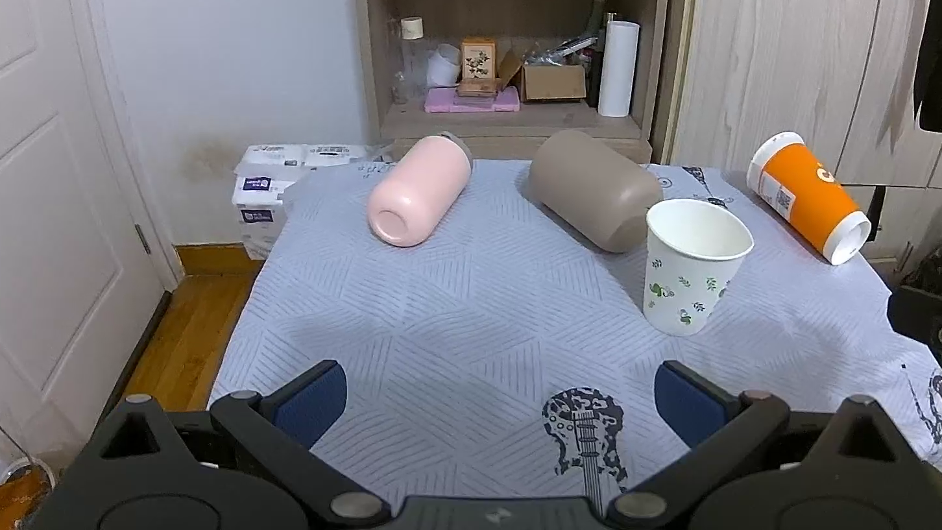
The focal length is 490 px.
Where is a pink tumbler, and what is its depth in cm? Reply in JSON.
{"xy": [408, 204], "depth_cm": 37.7}
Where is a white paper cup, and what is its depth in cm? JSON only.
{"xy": [678, 280], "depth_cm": 30.1}
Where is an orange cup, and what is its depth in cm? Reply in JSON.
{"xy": [786, 174], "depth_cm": 42.4}
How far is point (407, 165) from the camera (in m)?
0.41
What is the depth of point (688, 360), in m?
0.32
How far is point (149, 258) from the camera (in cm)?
121.9
